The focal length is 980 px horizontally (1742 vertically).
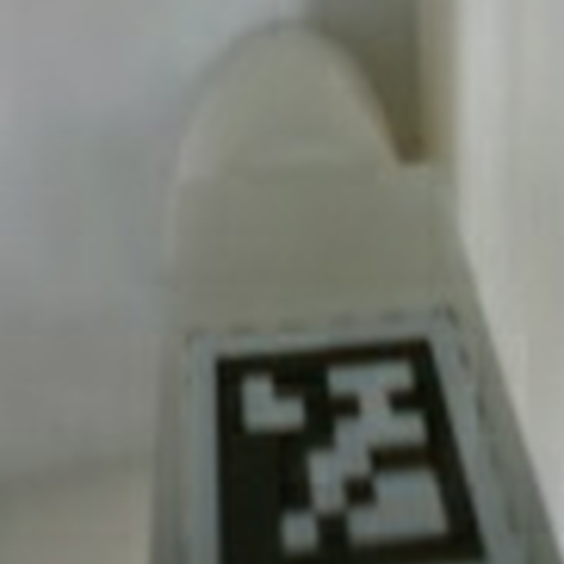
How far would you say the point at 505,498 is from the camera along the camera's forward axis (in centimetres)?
7.3

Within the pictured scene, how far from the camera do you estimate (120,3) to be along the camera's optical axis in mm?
132

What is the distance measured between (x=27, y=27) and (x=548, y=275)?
0.070 metres

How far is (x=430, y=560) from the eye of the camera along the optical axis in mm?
70

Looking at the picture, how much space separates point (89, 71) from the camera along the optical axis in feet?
0.438

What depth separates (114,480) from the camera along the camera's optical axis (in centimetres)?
14.6

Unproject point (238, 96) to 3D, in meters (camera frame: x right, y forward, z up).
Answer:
(-0.006, 0.128, 0.014)

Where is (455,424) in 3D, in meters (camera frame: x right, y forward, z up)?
(0.014, 0.078, -0.006)

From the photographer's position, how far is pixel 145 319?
14.3 cm

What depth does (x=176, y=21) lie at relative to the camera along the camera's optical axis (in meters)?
0.133

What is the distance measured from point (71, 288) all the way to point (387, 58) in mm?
49

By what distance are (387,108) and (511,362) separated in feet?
0.100

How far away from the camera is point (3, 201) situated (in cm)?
13.7

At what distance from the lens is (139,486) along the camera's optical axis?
14.5 cm

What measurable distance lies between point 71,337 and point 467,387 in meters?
0.077

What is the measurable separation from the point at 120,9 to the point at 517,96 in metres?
0.054

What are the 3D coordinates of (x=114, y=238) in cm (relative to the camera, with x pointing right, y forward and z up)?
(-2.4, 14.0, 0.4)
